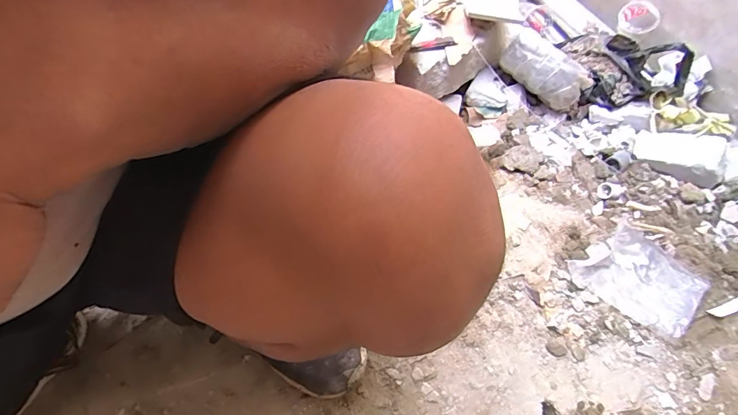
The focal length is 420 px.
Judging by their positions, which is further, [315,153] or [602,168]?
[602,168]

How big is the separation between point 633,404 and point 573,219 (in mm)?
276

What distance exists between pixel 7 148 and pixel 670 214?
30.87 inches

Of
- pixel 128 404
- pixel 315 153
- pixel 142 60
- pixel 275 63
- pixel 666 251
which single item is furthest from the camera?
pixel 666 251

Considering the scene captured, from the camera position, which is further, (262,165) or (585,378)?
(585,378)

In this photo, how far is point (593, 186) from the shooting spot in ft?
2.33

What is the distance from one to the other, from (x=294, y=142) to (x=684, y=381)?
2.040 feet

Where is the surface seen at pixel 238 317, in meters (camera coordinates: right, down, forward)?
(-0.069, 0.058, 0.222)

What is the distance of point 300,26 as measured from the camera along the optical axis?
0.705 feet

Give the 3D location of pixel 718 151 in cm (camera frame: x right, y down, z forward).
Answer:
(56.6, -9.0, 68.5)

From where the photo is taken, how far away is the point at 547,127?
2.661 ft

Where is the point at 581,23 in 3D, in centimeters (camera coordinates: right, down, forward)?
(44.7, -38.7, 89.1)

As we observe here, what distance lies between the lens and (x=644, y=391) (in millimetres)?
545

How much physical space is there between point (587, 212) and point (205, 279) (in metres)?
0.65

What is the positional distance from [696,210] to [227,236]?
0.74m

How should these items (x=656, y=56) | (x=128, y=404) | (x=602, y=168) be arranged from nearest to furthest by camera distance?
(x=128, y=404) < (x=602, y=168) < (x=656, y=56)

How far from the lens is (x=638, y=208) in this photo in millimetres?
670

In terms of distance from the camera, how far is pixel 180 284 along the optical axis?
0.741 feet

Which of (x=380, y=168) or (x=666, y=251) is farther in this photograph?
(x=666, y=251)

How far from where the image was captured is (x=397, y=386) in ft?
1.75

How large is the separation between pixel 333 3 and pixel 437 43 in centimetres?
54.5

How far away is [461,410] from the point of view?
0.52m

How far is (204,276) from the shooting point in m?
0.21
